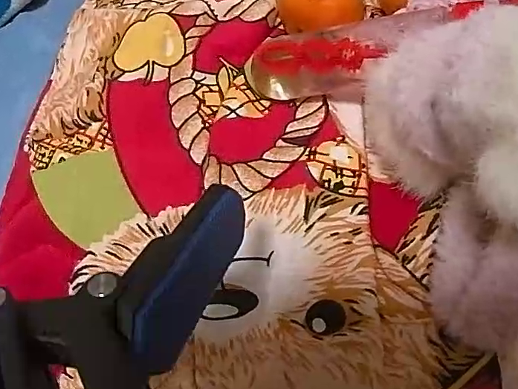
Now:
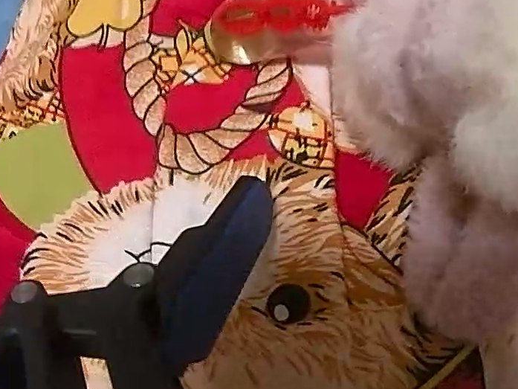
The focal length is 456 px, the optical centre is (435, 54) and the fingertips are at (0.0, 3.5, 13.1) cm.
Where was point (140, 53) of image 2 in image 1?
[185, 89]
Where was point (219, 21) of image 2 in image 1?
[259, 60]
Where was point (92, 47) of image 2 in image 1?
[138, 81]
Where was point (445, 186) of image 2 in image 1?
[469, 213]
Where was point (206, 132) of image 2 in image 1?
[248, 162]
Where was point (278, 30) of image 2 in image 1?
[314, 70]
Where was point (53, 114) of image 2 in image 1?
[101, 143]
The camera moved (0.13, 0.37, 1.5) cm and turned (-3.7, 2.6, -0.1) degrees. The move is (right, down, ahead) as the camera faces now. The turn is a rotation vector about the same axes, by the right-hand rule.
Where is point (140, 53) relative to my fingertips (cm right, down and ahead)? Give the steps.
In image 1: (185, 89)
Lens distortion: too large to triangulate
Depth ≈ 14.1 cm
Right of the camera ≈ -10.7 cm
Down from the camera ≈ 0.0 cm
Offset = (right, down, depth) - fingertips = (-10.7, 0.0, 14.1) - (0.0, 3.5, 13.1) = (-10.7, -3.5, 1.0) cm
Between the fingers? no
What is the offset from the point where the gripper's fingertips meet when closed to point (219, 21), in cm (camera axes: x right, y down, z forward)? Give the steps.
In image 1: (259, 60)
Lens distortion: too large to triangulate
Depth ≈ 15.4 cm
Right of the camera ≈ -7.9 cm
Down from the camera ≈ -1.2 cm
Offset = (right, down, depth) - fingertips = (-7.9, -1.2, 15.4) - (0.0, 3.5, 13.1) = (-7.9, -4.7, 2.3) cm
Between the fingers? no
